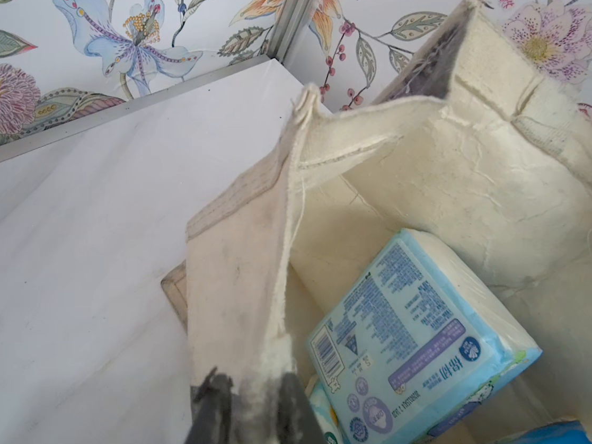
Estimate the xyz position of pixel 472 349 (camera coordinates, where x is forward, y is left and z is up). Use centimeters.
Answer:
(19.3, -8.5, -5.8)

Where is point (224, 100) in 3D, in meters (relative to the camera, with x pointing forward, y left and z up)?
(0.518, 0.110, 0.172)

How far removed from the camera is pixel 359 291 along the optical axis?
243mm

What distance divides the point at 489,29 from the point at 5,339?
390mm

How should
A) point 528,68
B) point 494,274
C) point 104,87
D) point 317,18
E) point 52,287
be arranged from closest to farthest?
point 528,68
point 494,274
point 52,287
point 104,87
point 317,18

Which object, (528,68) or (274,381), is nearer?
(274,381)

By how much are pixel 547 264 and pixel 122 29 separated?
46.7 cm

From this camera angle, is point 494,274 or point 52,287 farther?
point 52,287

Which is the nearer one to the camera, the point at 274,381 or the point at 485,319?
the point at 274,381

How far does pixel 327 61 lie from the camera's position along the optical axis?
24.96 inches

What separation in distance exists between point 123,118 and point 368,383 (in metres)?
0.394

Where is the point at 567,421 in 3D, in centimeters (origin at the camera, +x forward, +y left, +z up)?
(23.6, -15.5, -10.7)

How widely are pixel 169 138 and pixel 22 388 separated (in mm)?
290

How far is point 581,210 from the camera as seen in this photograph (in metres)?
0.226

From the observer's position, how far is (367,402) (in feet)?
0.749

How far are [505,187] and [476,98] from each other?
0.185 ft

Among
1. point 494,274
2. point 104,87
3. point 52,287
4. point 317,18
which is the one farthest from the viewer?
point 317,18

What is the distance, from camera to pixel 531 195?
0.737ft

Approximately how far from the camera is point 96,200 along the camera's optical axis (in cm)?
36.3

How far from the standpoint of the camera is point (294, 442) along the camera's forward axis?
0.249 ft

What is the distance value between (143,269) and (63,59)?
24.3 centimetres

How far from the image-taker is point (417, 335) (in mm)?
211

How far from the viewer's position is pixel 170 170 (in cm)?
42.1
